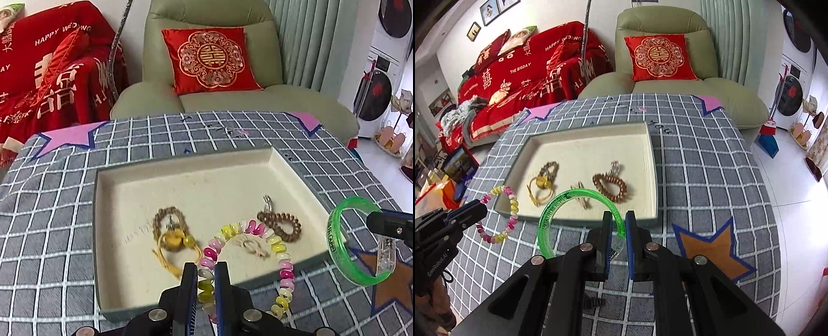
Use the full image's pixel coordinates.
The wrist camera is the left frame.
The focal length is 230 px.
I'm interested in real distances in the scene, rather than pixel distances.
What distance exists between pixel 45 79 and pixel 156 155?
869 millimetres

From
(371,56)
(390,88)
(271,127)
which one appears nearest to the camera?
(271,127)

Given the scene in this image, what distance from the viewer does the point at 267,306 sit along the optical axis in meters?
0.203

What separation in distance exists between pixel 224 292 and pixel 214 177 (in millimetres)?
276

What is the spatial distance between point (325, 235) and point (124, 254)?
258 millimetres

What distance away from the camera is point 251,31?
3.720 feet

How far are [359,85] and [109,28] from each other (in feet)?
5.309

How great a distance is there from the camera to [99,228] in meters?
0.244

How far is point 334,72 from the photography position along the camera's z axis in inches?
39.57

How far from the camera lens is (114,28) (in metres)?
1.292

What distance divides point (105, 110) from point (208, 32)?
24.05 inches

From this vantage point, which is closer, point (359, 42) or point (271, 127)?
point (271, 127)

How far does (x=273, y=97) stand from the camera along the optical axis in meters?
0.970

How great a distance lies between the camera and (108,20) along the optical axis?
125.1 cm

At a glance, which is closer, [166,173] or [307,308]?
[307,308]

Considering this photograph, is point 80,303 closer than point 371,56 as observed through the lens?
Yes

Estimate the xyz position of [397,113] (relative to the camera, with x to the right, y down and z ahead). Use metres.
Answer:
(1.847, -0.639, 1.697)

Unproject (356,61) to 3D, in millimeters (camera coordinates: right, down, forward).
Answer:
(815, -636, 1024)

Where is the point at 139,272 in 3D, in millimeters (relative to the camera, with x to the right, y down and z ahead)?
(-72, 108, 224)

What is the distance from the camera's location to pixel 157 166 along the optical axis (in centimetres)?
34.1

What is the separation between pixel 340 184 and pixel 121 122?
47.4 cm

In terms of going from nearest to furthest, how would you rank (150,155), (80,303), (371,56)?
(80,303)
(150,155)
(371,56)

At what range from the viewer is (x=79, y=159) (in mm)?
377
